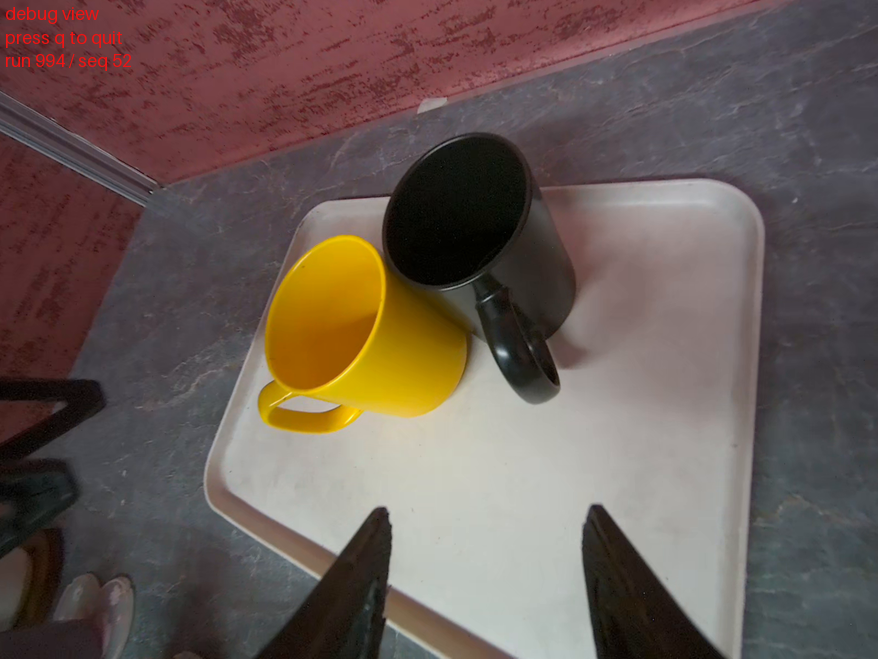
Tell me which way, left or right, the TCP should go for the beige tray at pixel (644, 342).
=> right
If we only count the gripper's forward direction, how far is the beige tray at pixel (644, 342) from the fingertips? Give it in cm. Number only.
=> 12.1
